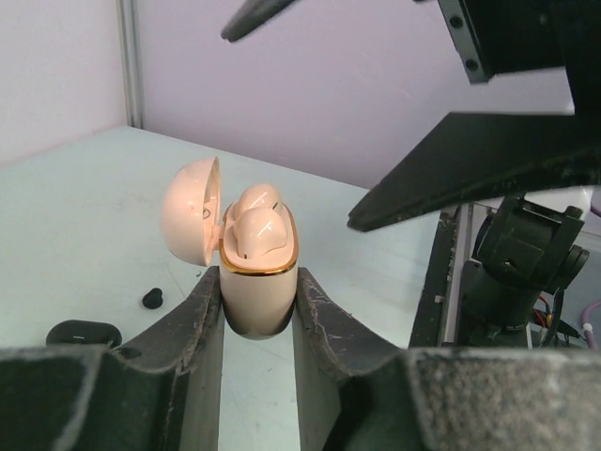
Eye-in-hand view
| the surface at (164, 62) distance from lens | 839 mm |
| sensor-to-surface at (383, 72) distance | 697 mm |
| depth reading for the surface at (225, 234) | 110 mm |
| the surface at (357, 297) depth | 487 mm |
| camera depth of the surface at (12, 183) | 609 mm |
